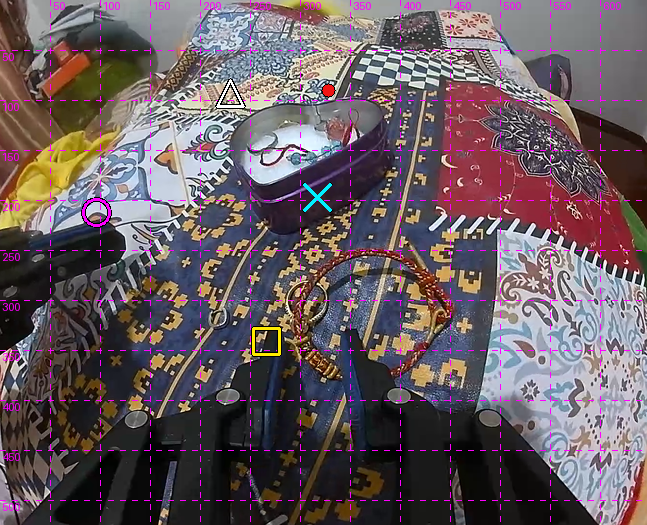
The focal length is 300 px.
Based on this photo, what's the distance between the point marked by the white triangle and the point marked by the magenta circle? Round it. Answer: 18 centimetres
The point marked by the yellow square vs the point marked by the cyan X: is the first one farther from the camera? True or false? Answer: False
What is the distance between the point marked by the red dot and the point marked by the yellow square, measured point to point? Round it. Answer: 23 centimetres
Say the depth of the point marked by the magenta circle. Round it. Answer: 17 centimetres
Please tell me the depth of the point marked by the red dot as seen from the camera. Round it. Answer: 24 centimetres
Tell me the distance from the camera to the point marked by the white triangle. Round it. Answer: 26 centimetres
